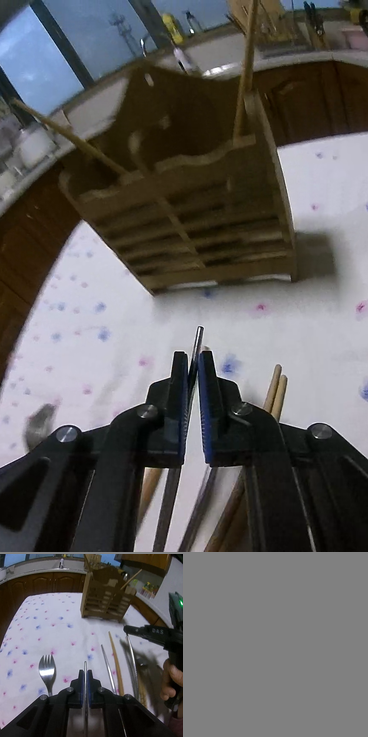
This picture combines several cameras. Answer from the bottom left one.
From the lens, the wooden utensil holder located at column 105, row 600 is about 8.4 inches away.
The z-distance from the camera to the surface at column 152, row 663 is 8.3 inches.
In this photo, of the floral tablecloth located at column 45, row 632 and the steel fork located at column 47, row 671, the more distant one is the floral tablecloth.
From the viewpoint of this photo, the wooden chopstick located at column 116, row 661 is 7.0 inches away.
In this image, the depth of the surface at column 149, row 673 is roughly 7.3 inches.
Measured in 3D, the distance from the wooden chopstick located at column 116, row 661 to the steel fork located at column 47, row 671 is 5.4 inches.
How much farther the surface at column 146, row 623 is than the surface at column 136, row 624 from the camera: 2.3 inches.
